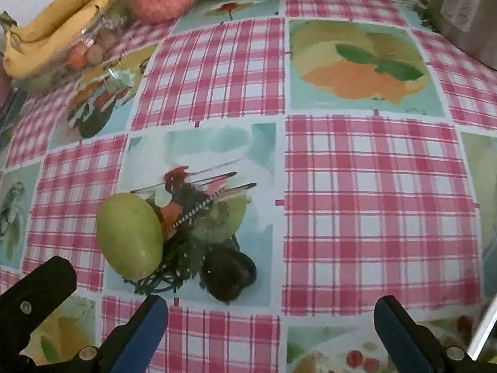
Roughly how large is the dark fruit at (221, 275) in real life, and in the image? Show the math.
Physical size ≈ 2.7 cm
Opposite edges: (206, 291), (243, 253)
Size in the image = √((243 - 206)² + (291 - 253)²) = 53 px
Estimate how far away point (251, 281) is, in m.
0.13
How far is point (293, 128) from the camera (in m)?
0.16
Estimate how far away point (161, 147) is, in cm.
17.0
